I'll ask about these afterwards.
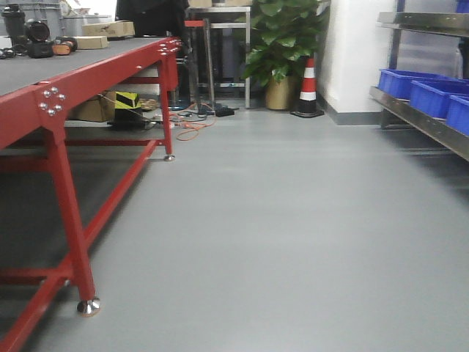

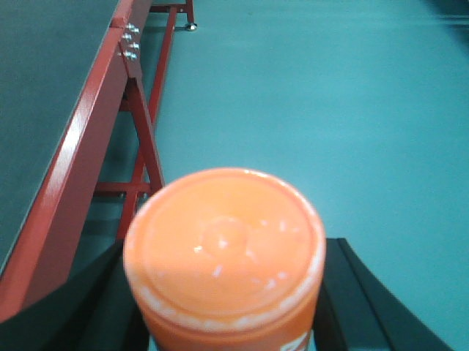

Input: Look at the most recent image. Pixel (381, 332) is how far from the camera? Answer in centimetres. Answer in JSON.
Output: {"result_cm": 8}
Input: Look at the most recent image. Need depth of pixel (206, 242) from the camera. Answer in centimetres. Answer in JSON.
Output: {"result_cm": 10}
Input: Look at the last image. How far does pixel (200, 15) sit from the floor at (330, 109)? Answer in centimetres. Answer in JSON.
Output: {"result_cm": 120}
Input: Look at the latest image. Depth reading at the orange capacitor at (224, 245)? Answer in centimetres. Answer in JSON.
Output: {"result_cm": 9}
